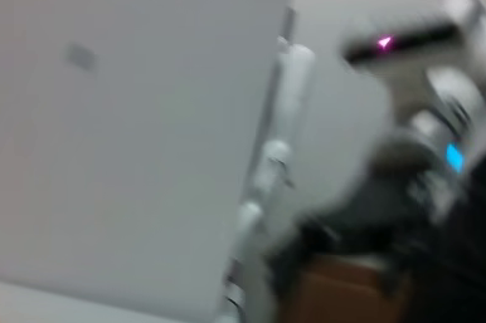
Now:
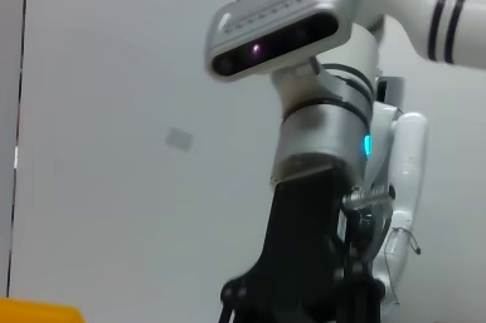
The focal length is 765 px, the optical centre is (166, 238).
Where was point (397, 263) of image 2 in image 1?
[268, 193]
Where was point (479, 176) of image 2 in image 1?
[355, 115]
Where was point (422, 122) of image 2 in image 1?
[309, 57]
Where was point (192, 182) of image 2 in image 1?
[89, 105]
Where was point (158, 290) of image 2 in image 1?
[44, 216]
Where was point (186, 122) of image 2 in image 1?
[88, 38]
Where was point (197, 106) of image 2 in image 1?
[101, 21]
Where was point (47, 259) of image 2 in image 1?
out of view
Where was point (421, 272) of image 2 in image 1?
[292, 203]
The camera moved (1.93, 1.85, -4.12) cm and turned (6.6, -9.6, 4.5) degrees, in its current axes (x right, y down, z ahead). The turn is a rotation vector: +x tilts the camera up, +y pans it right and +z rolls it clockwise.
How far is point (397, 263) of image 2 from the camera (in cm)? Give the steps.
Match in image 1: (268, 193)
Lens distortion: small
With the camera's turn undone = (268, 193) rotated by (-6.6, 9.6, -4.5) degrees = (402, 268)
Parallax in x = 402 - 397 = 5 px, too small to triangulate
Depth by eye: about 220.7 cm
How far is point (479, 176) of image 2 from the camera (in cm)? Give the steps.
Match in image 1: (355, 115)
Lens distortion: small
With the camera's turn undone = (355, 115) rotated by (-6.6, 9.6, -4.5) degrees = (487, 180)
Parallax in x = 487 - 479 = 8 px, too small to triangulate
Depth by eye: about 274.6 cm
